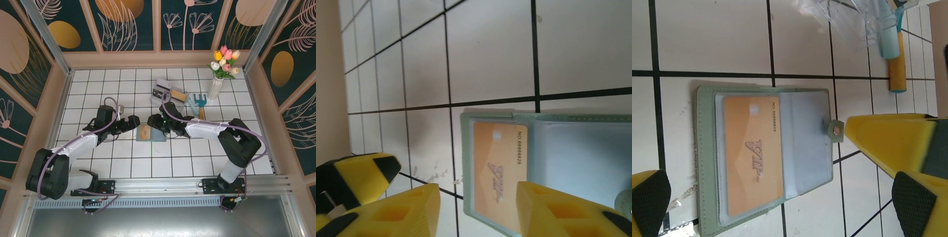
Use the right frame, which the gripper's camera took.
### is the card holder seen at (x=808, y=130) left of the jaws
no

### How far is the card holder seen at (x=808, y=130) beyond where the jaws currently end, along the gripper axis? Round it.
12 cm

